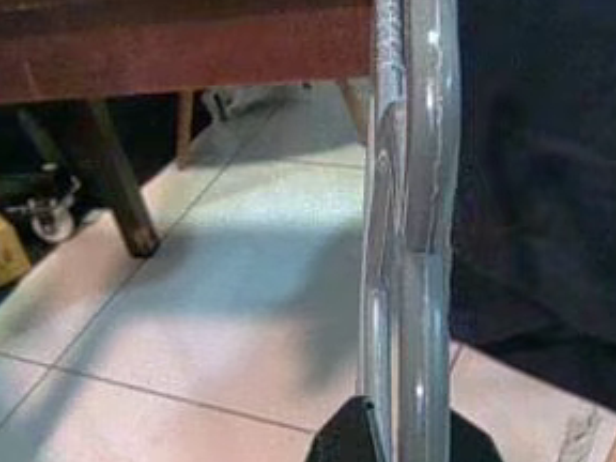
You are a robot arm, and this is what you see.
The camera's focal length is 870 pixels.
When point [41, 274] and point [488, 208] are compared by camera distance, the farther is point [41, 274].
Measured from the camera, point [197, 424] is one hundred seven centimetres away.
Point [133, 22] has a depth from the camera of forty-two centimetres.
From the lens, point [95, 345] is about one hundred twenty-four centimetres away.
Point [433, 112] has a depth from the camera of seven centimetres.
The camera sees point [31, 82] at a depth of forty-six centimetres.
The actual distance between point [488, 208] and point [133, 22] is close to nineteen centimetres.
